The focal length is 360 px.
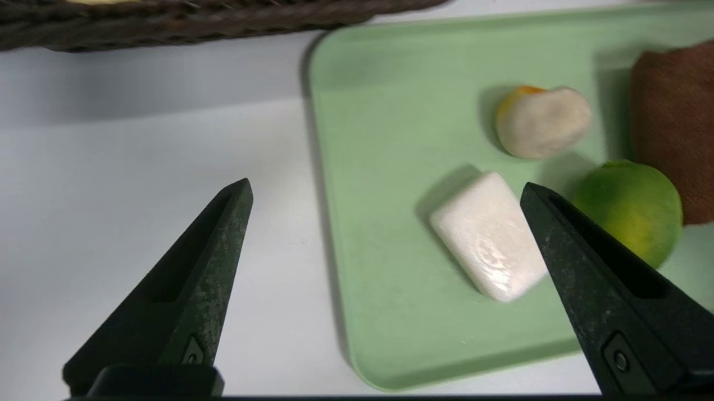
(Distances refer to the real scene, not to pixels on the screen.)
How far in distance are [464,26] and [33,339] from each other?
1.268 ft

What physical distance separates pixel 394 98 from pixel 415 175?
61 millimetres

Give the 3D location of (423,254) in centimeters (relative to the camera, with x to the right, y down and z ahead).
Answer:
(5.1, 4.2, 27.8)

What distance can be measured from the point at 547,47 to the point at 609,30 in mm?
58

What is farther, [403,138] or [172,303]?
[403,138]

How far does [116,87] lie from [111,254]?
119mm

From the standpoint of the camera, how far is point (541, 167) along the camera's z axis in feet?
0.95

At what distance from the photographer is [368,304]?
0.27 meters

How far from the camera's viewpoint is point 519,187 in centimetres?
28.8

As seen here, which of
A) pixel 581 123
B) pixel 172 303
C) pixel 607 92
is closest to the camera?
pixel 172 303

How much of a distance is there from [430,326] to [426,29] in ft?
0.76

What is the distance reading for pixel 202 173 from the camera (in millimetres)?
262

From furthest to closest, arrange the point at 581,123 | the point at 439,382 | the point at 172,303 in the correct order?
the point at 439,382
the point at 581,123
the point at 172,303

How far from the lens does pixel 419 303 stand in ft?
0.91

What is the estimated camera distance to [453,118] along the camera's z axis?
0.927 ft

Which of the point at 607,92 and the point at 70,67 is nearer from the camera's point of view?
the point at 70,67

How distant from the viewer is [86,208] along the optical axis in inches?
9.91

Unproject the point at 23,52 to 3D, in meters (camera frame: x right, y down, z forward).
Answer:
(-0.231, -0.103, 0.250)

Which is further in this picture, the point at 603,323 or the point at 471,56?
the point at 471,56

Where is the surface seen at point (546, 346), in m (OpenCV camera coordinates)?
(0.152, 0.117, 0.288)

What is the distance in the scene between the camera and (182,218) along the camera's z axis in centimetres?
26.0

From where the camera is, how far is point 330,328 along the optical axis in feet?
0.89

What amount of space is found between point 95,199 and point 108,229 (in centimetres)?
2.3
